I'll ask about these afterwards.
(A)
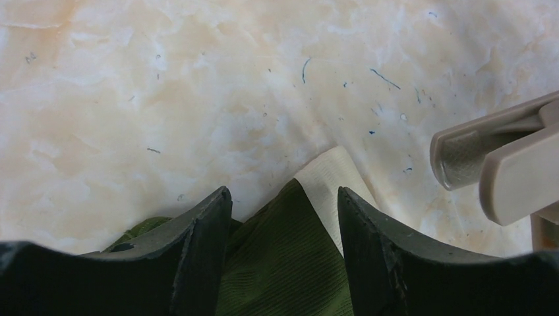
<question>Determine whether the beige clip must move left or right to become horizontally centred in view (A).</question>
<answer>left</answer>
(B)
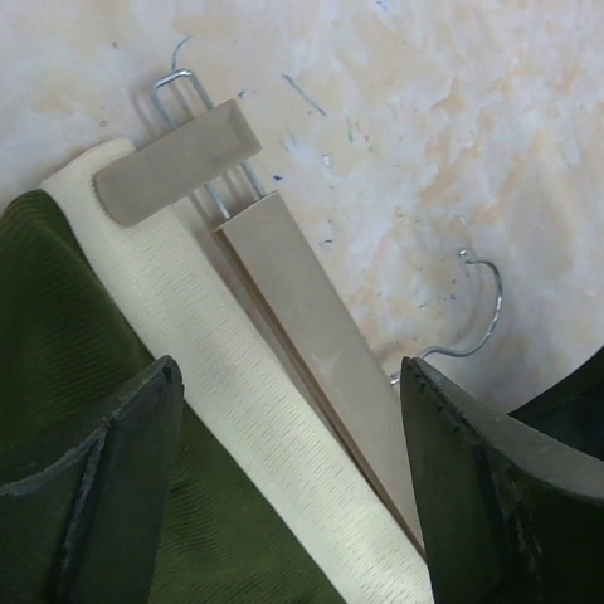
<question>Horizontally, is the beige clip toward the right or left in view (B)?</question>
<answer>left</answer>
